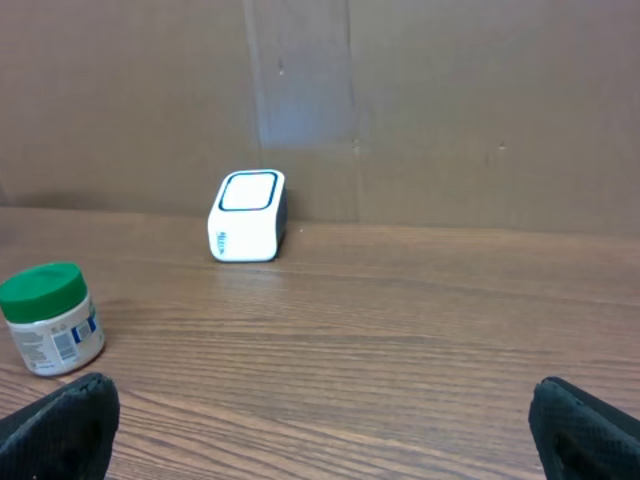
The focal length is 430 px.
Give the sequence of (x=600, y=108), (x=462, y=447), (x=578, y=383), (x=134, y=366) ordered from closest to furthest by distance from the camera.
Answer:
(x=462, y=447)
(x=578, y=383)
(x=134, y=366)
(x=600, y=108)

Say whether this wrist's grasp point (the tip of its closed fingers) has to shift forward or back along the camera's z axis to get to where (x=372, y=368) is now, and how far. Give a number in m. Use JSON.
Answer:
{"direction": "forward", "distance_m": 0.279}

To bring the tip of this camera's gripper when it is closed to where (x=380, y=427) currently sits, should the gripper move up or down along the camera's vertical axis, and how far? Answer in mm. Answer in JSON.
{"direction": "down", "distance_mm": 103}

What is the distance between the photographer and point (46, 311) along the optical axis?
371 mm

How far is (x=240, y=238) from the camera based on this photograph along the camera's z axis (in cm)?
55.7

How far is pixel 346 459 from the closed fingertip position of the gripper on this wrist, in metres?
0.232

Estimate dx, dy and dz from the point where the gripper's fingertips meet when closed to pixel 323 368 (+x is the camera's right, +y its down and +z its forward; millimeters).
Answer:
(2, 78, 284)

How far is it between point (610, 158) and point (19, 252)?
83.9 centimetres

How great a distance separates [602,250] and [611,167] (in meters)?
0.104

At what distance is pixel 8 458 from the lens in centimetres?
6.5

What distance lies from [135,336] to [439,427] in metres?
0.308

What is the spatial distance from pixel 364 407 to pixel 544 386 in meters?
0.265

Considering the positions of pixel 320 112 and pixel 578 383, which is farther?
pixel 320 112

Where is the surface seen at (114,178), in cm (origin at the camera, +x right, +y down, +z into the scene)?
(-37.5, -11.3, 79.0)

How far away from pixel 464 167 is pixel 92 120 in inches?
24.52

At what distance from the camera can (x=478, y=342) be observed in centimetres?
39.3

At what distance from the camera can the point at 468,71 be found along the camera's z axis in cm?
53.2

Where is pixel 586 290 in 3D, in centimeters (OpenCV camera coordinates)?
(28.5, 5.4, 45.6)

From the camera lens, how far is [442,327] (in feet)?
1.372

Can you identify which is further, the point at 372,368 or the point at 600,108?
the point at 600,108

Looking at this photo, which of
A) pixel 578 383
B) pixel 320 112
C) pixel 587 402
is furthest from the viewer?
pixel 320 112

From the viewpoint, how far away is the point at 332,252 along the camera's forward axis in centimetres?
58.2

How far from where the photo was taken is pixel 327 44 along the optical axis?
571 millimetres

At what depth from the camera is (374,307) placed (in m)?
0.458

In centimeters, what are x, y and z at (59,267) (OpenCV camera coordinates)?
(-24.6, 2.6, 40.9)

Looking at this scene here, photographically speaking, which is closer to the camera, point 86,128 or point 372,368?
point 372,368

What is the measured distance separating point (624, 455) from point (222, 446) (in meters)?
0.299
